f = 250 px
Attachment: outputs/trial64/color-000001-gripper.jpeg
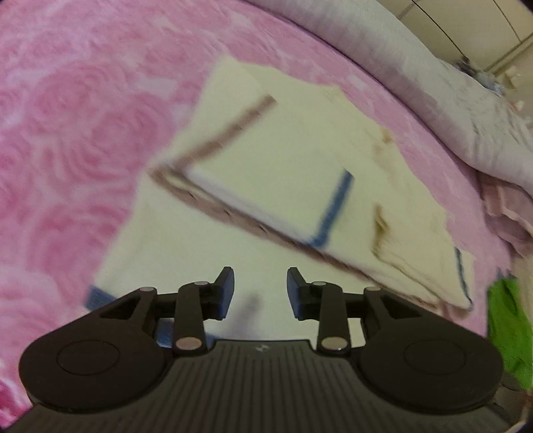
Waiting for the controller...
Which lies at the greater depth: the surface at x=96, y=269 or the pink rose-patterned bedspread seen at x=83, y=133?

pink rose-patterned bedspread seen at x=83, y=133

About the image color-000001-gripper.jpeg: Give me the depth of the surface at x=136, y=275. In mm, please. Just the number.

162

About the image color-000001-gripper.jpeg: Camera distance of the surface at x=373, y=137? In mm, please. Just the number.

386

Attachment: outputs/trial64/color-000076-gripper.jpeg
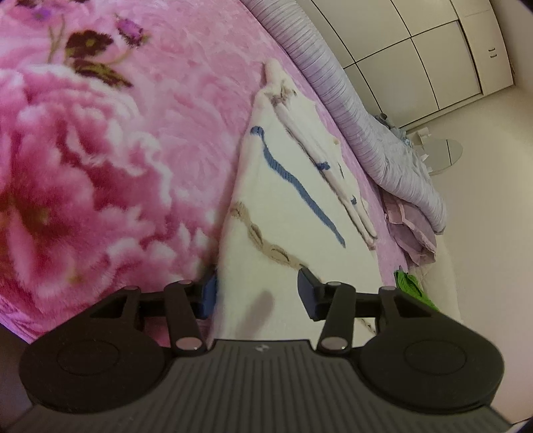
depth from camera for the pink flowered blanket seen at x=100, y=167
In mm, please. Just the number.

110

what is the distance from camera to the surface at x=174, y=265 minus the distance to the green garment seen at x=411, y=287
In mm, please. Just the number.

-768

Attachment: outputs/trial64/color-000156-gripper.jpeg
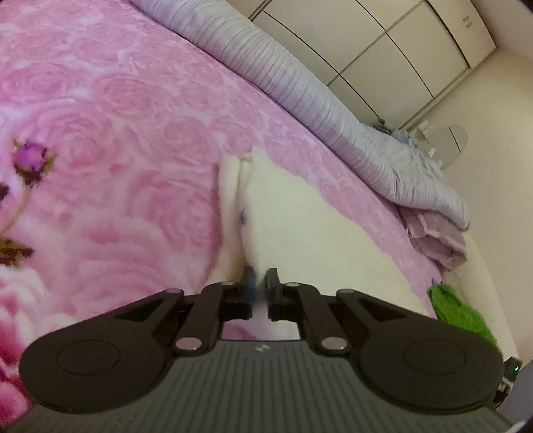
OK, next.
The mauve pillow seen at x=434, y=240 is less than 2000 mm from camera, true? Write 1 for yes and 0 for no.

1

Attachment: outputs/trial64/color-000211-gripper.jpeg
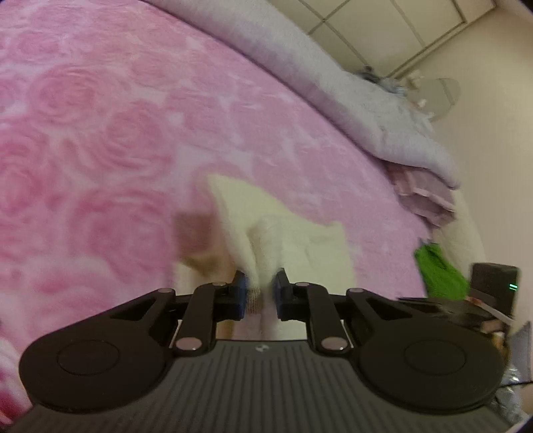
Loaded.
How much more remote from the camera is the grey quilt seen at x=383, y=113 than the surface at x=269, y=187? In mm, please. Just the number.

531

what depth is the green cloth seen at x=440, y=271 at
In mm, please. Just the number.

735

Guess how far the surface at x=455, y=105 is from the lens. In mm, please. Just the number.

1288

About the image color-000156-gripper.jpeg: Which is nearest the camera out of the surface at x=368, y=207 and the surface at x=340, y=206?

surface at x=340, y=206

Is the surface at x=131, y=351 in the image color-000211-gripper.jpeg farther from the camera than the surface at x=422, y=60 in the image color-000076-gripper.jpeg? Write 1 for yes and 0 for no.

0

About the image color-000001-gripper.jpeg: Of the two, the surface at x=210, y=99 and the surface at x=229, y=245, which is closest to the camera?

surface at x=229, y=245

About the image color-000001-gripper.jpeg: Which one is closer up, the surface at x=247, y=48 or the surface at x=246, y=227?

surface at x=246, y=227

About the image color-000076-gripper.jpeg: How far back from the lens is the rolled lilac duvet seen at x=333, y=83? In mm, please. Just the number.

708

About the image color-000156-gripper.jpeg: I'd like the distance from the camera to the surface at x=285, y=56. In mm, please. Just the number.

690

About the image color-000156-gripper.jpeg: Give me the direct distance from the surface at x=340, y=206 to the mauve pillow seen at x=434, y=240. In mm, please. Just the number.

704

